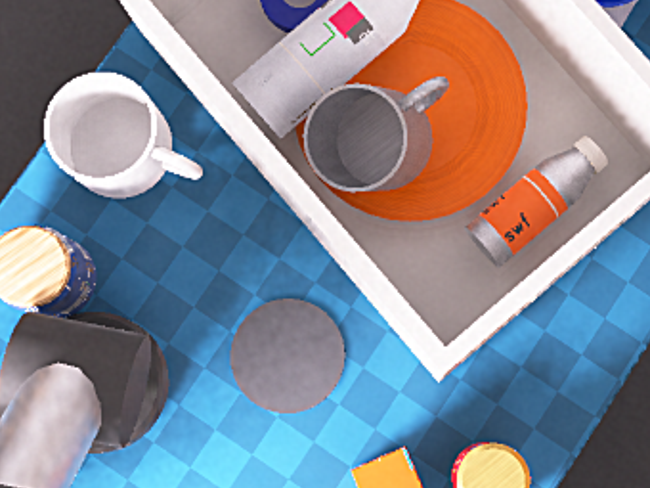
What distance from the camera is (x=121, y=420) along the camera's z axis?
45.49 inches

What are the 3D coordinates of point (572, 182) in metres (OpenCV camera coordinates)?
(0.197, -0.049, 1.242)

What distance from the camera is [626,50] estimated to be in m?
1.124

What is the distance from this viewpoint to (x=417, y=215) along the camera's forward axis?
127.0 centimetres

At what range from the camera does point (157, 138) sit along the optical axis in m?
1.235

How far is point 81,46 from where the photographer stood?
2.011 metres

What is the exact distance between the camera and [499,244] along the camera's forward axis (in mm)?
1239

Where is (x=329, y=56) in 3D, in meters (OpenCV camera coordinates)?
(0.004, -0.147, 1.230)

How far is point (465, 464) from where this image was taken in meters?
1.132

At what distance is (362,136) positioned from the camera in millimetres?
1272

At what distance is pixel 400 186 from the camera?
4.142 ft
